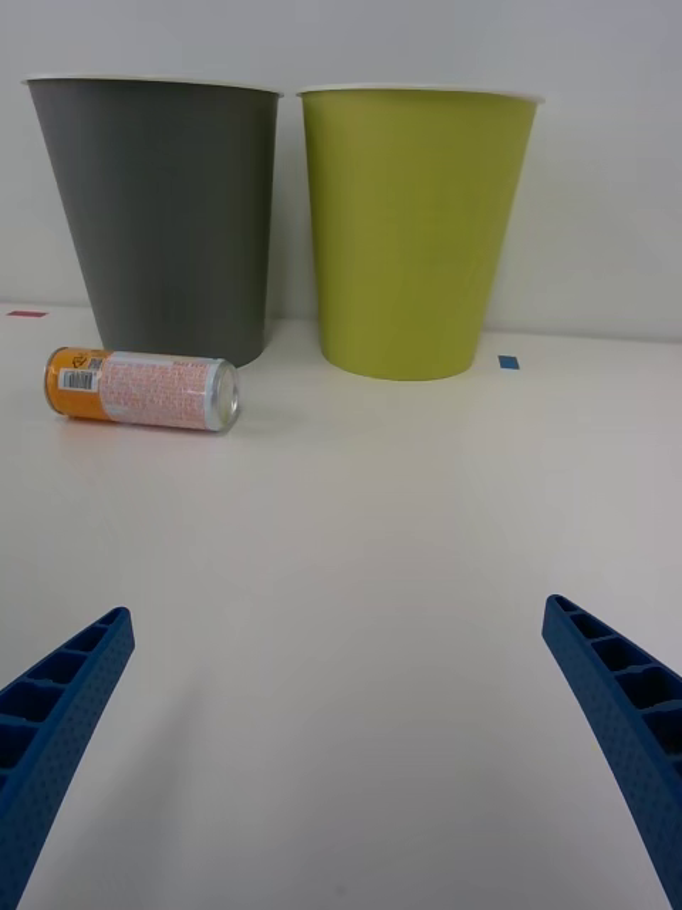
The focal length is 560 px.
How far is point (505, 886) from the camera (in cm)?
17.0
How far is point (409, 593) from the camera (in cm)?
27.9
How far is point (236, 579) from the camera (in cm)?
28.4
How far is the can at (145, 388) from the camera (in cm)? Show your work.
Actual size ≈ 14.0 cm
Edges: (44, 379), (238, 397)
Size in the image = √((238 − 44)² + (397 − 379)²) = 195 px
Depth = focal length × actual size / size in the image = 560 × 14.0 / 195 = 40.2 cm
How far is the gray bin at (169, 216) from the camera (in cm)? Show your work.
Actual size ≈ 17.1 cm
Edges: (65, 214), (269, 226)
Size in the image = √((269 − 65)² + (226 − 214)²) = 204 px
Depth = focal length × actual size / size in the image = 560 × 17.1 / 204 = 46.9 cm
